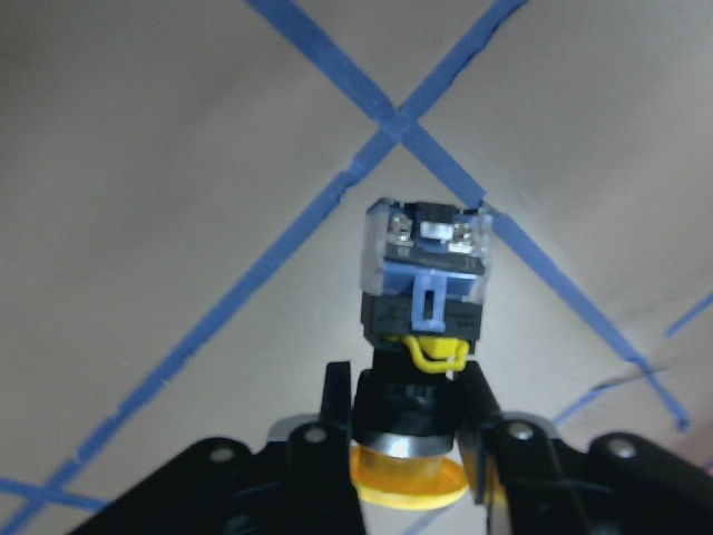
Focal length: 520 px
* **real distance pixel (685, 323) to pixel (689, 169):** 119 mm
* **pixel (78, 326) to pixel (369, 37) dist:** 153 mm
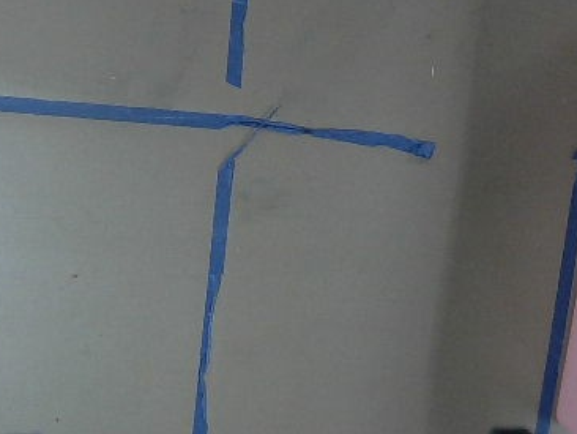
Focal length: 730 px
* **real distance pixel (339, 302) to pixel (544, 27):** 223 mm
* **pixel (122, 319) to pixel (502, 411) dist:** 269 mm
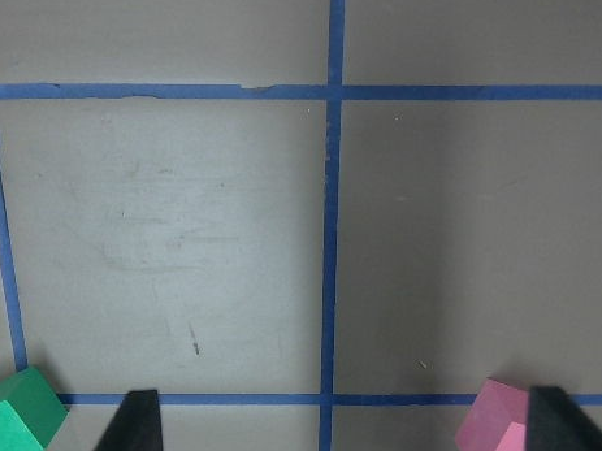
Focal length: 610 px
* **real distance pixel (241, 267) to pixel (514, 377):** 232 mm
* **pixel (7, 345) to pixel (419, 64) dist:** 371 mm
